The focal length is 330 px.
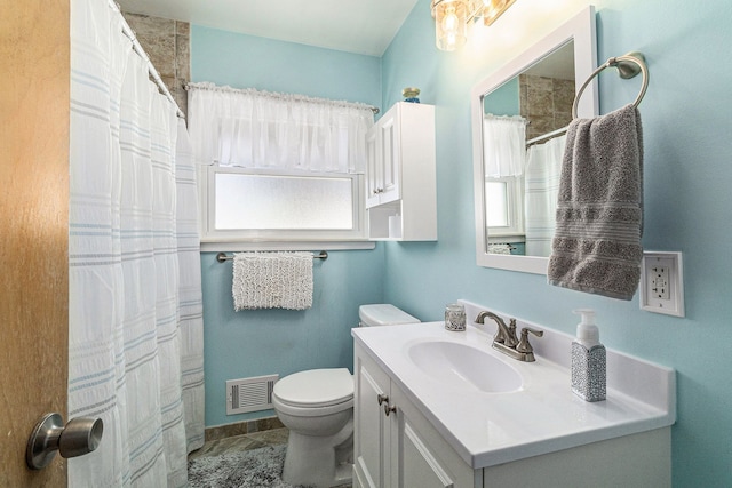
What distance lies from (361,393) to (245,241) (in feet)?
3.95

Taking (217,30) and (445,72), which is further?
(217,30)

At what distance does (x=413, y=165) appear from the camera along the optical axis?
5.31 ft

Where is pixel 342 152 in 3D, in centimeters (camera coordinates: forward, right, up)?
(220, -15, 60)

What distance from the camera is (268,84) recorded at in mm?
2119

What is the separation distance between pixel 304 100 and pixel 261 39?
1.55ft

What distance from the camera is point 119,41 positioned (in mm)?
1069

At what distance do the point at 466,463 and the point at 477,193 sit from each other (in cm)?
97

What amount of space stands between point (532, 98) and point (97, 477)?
65.7 inches

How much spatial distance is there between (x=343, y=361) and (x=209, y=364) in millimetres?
822

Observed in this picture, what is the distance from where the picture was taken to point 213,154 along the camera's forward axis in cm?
198

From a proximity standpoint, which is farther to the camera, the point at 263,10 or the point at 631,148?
the point at 263,10

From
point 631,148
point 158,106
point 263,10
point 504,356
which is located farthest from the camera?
point 263,10

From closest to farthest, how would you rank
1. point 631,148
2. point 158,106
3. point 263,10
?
point 631,148
point 158,106
point 263,10

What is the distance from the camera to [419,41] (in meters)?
1.80

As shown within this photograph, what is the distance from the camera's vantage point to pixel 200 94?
193 centimetres

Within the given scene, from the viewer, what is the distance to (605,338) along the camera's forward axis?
0.85 metres

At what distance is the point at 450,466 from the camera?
66 cm

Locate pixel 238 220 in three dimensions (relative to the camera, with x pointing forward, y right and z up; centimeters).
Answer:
(212, -81, 15)

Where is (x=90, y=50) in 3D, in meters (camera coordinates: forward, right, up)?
(0.88, -0.72, 0.51)

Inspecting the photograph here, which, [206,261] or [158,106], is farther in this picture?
[206,261]

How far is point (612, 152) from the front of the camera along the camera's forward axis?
71 centimetres

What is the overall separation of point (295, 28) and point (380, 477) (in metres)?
2.32
